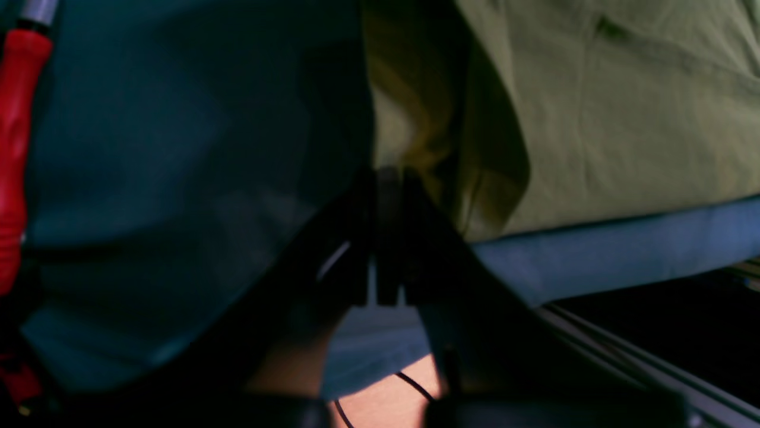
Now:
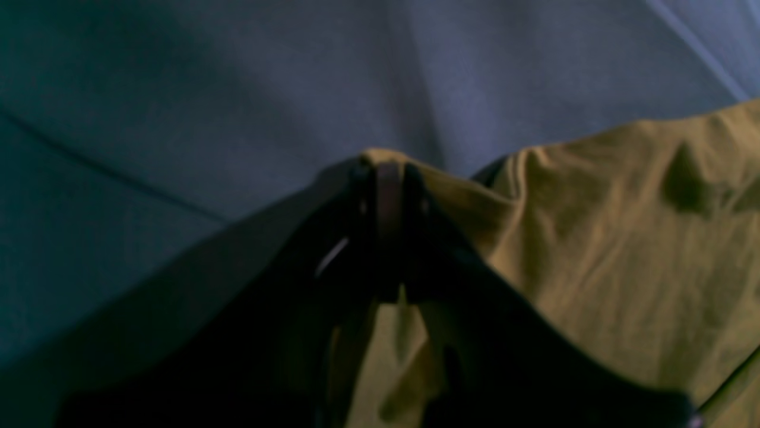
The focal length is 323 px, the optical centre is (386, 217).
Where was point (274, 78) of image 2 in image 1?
out of view
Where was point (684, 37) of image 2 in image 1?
out of view
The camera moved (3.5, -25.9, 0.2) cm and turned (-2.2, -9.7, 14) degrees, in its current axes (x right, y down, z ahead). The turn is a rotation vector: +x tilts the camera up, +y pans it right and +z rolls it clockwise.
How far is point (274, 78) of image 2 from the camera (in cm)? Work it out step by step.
Same point in image 1: out of view, so can't triangulate
Estimated depth ≈ 10.6 cm
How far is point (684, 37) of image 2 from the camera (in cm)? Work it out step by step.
Same point in image 1: out of view, so can't triangulate
Estimated depth ≈ 16.5 cm
